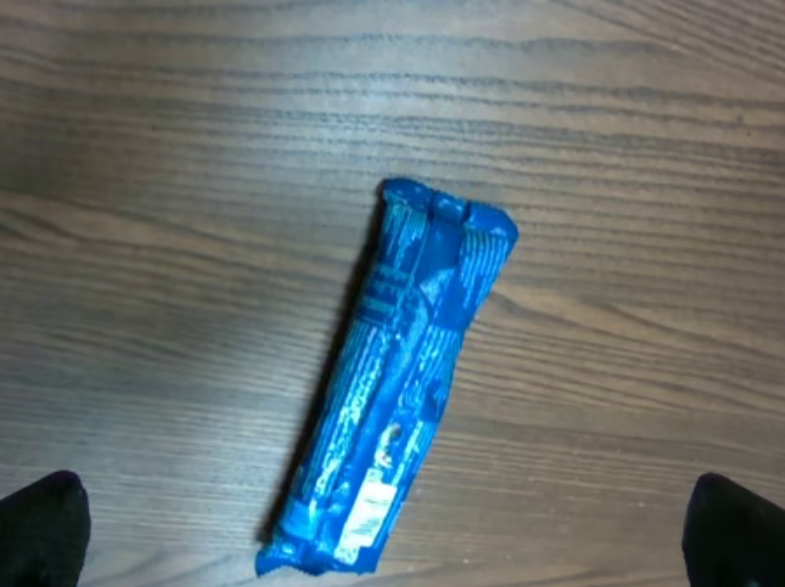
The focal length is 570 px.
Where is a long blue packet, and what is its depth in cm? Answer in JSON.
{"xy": [448, 234], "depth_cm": 23.6}
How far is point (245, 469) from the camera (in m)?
0.272
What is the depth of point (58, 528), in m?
0.088
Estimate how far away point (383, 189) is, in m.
0.241
